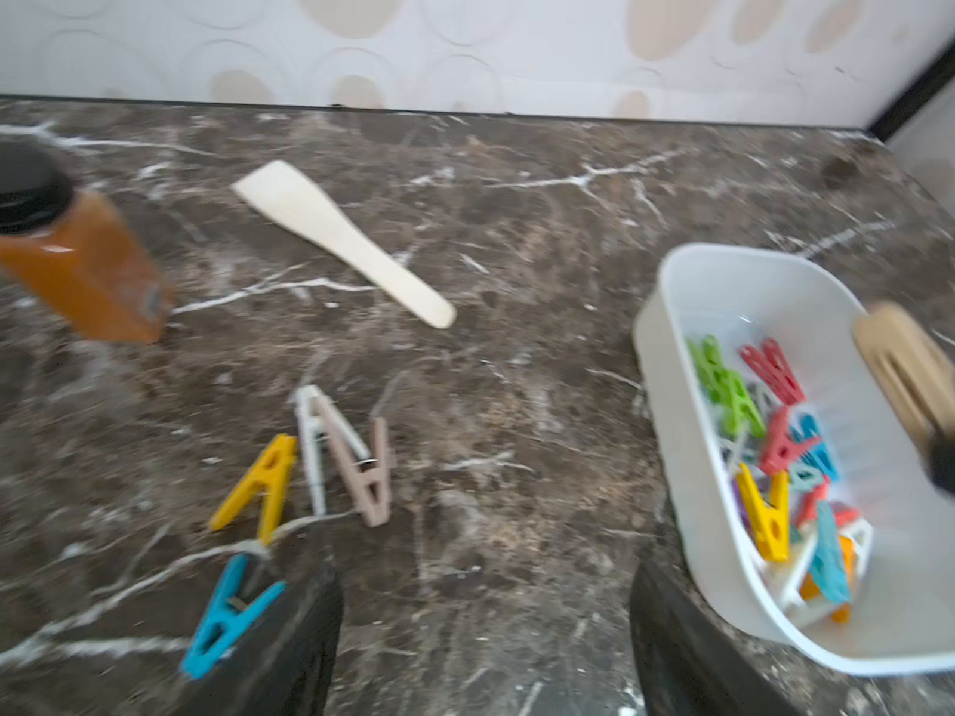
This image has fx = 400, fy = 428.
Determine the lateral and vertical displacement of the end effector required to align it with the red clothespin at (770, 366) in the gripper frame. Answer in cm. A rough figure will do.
You'd move 23cm right and 7cm down.
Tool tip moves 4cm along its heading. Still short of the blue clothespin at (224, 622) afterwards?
yep
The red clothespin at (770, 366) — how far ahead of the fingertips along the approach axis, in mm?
That'd be 225mm.
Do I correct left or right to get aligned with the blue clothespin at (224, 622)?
My answer: left.
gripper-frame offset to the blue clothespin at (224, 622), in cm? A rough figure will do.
Move 13cm left, 11cm down and 6cm forward.
